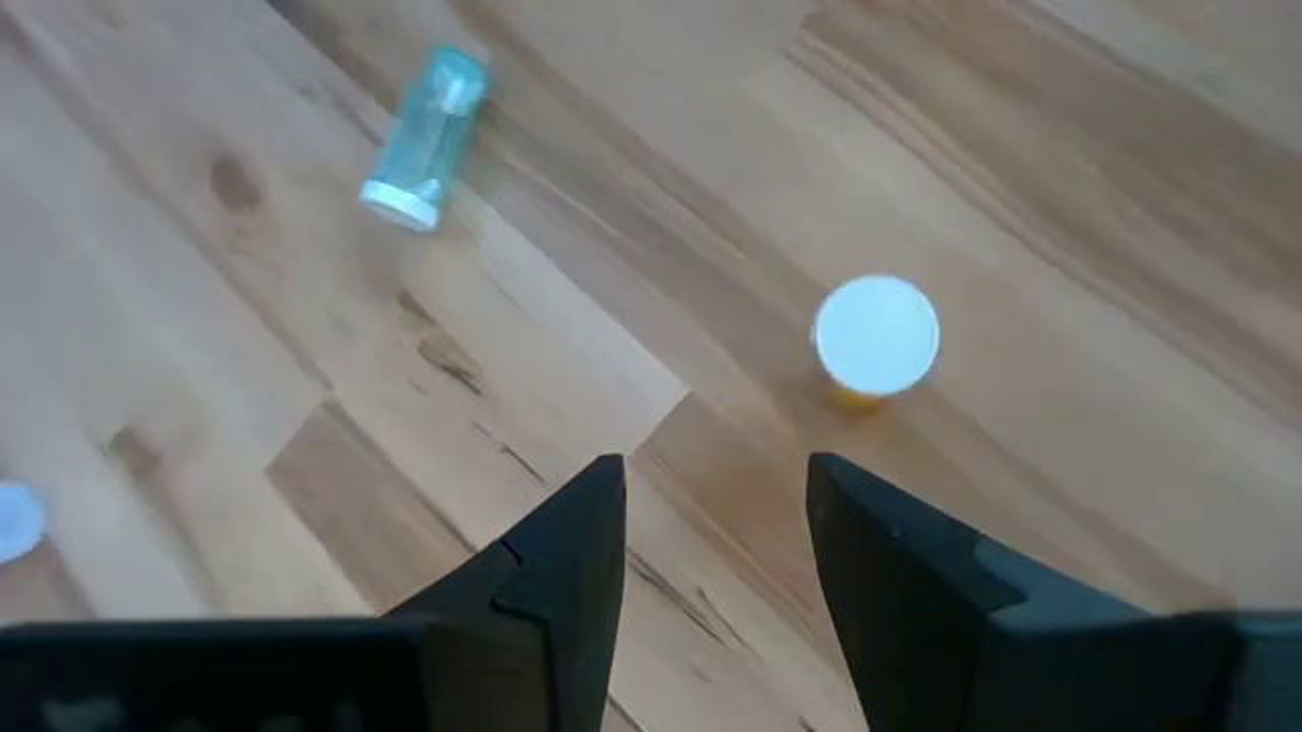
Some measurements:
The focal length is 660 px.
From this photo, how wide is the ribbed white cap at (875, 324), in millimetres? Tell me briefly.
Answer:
For the ribbed white cap at (875, 324), the width is 26mm.
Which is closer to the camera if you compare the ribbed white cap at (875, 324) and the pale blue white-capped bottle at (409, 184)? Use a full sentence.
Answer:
In the comparison between the ribbed white cap at (875, 324) and the pale blue white-capped bottle at (409, 184), the closer to the camera is the ribbed white cap.
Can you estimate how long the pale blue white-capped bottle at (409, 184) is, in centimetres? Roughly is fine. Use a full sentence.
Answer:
From one end to the other, the pale blue white-capped bottle at (409, 184) is roughly 6cm.
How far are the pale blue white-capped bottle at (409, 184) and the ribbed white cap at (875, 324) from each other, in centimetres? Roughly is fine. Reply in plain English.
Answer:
Straight-line distance, the pale blue white-capped bottle at (409, 184) to the ribbed white cap at (875, 324): 16cm.
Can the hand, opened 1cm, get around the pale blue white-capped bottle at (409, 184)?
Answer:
nope
